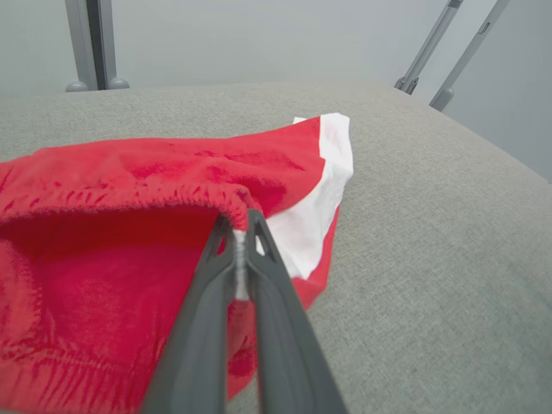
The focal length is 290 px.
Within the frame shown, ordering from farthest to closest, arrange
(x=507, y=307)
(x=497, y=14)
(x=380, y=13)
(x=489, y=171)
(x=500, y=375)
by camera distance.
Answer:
(x=497, y=14)
(x=380, y=13)
(x=489, y=171)
(x=507, y=307)
(x=500, y=375)

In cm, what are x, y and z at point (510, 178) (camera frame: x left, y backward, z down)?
(-27.9, -35.7, -3.4)

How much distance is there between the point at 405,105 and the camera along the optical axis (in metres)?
0.447

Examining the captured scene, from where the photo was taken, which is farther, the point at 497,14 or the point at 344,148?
the point at 497,14

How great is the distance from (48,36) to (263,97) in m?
0.393

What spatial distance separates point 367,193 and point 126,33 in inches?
20.57

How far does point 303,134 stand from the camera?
0.786 ft

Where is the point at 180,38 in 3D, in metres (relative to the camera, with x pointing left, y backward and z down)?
(0.190, -0.543, -0.339)

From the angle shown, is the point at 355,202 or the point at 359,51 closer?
the point at 355,202

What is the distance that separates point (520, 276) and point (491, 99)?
1004 mm

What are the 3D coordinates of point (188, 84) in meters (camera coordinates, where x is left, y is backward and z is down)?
(0.198, -0.622, -0.278)

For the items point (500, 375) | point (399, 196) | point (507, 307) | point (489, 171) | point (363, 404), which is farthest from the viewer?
point (489, 171)

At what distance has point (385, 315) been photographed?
6.71 inches

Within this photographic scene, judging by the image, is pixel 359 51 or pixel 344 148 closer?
pixel 344 148

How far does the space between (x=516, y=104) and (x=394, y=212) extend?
0.999 meters

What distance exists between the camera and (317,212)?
0.167m

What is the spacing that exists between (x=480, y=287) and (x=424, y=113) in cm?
31.4

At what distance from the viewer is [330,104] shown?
1.203 ft

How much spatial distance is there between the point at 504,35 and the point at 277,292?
1248 millimetres

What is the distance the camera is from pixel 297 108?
33.2cm

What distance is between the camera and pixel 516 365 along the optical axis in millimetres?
180

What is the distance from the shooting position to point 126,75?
1.753ft

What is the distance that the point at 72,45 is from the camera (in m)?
0.440
